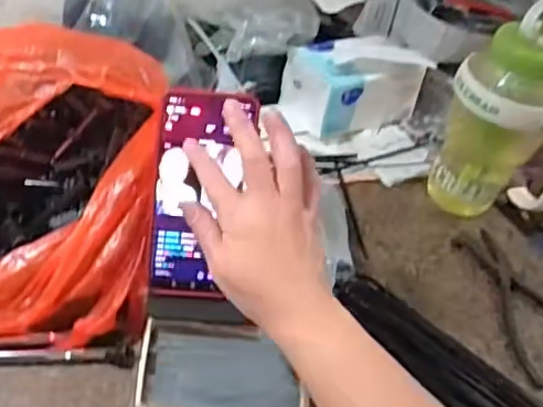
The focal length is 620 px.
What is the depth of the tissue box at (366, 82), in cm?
75.3
